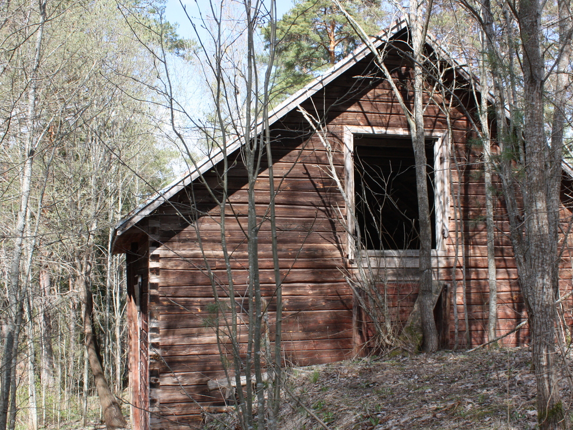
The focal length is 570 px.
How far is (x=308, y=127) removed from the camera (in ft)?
27.8

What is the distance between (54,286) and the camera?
58.4 feet

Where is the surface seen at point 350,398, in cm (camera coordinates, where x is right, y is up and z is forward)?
(74, -212, 645)

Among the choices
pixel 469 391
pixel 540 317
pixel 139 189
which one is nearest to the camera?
pixel 540 317

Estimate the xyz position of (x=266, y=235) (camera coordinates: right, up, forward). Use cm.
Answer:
(-30, -32, 856)

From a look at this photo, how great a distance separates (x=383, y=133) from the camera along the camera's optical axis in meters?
8.76

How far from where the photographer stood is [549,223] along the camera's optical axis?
4035 millimetres

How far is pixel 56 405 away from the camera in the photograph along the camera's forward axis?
17.1 meters

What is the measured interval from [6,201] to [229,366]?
30.5 ft

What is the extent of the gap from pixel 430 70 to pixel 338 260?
3286mm

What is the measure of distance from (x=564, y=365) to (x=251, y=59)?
9.83ft

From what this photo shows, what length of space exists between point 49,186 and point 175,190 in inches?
351

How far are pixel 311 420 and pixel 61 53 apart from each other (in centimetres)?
1147

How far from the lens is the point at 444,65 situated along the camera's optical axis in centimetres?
920

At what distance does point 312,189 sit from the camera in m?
8.44

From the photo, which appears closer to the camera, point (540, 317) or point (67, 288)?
point (540, 317)

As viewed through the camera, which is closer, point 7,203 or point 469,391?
point 469,391

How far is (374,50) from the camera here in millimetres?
7931

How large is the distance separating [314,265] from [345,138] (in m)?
1.98

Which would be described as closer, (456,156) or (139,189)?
(456,156)

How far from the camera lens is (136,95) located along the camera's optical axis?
15407mm

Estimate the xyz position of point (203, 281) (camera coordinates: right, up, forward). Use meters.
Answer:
(-1.14, -0.92, 7.86)

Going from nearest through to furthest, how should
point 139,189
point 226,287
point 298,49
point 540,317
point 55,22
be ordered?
point 540,317 → point 226,287 → point 55,22 → point 139,189 → point 298,49
